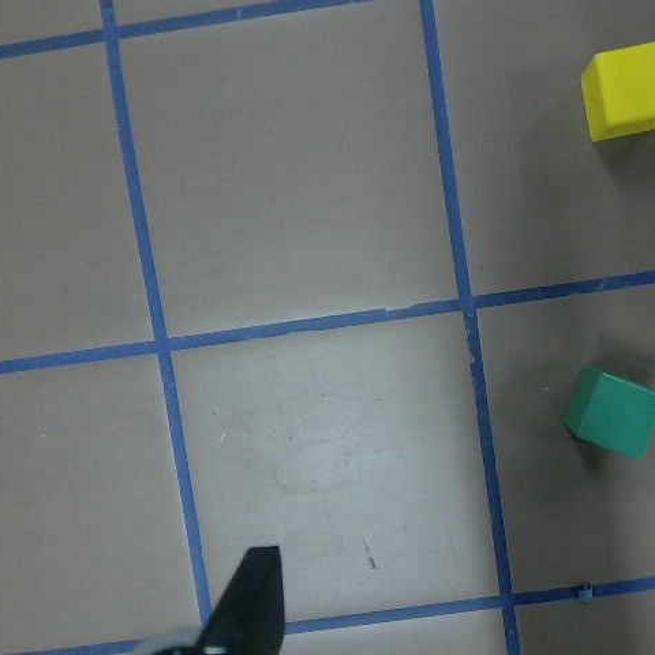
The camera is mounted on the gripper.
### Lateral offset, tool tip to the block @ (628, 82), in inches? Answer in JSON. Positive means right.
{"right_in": 4.9}

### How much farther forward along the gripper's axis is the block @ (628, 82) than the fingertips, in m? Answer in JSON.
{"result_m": 0.290}

